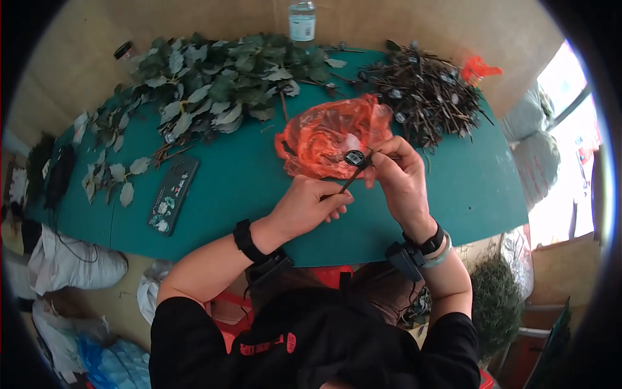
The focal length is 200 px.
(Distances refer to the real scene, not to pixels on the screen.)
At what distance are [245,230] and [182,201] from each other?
0.161 m

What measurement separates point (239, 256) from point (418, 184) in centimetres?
25.3

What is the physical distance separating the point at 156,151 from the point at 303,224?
38.5 cm

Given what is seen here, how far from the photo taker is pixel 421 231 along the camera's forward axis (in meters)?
0.231

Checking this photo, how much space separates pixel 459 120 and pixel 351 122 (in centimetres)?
28.9

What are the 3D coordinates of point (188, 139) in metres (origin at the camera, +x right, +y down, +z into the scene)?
(-0.248, -0.122, 0.371)

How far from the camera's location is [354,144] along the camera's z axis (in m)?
0.358

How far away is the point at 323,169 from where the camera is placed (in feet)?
1.098

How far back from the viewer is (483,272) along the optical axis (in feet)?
2.795

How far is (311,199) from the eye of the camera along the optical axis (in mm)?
257

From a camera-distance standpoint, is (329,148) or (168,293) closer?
(168,293)

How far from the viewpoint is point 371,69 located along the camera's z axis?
1.360 ft

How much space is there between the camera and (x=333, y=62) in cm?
44.6

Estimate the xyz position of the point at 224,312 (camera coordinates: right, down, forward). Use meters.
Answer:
(-0.438, 0.658, 0.914)

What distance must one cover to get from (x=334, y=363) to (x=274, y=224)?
0.195m

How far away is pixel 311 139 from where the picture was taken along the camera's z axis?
14.28 inches

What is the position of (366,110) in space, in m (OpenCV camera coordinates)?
(0.126, -0.168, 0.355)

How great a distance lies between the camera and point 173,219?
316 millimetres

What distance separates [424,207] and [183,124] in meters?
0.431
